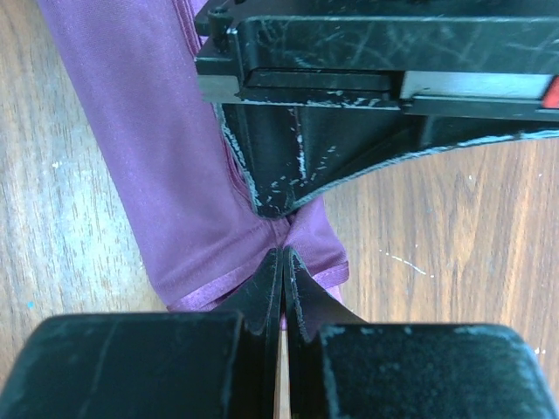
| point-to-point distance the surface at x=489, y=70–the surface at x=213, y=225 | 127 millimeters |
| the surface at x=180, y=327 distance from the surface at x=112, y=44 | 156 millimeters |
| the surface at x=290, y=140/the surface at x=144, y=54 farther from lens | The surface at x=144, y=54 |
| deeper of the surface at x=180, y=327 and the surface at x=213, y=225 | The surface at x=213, y=225 |
| farther item, the surface at x=489, y=70 vs the surface at x=112, y=44 | The surface at x=112, y=44 |
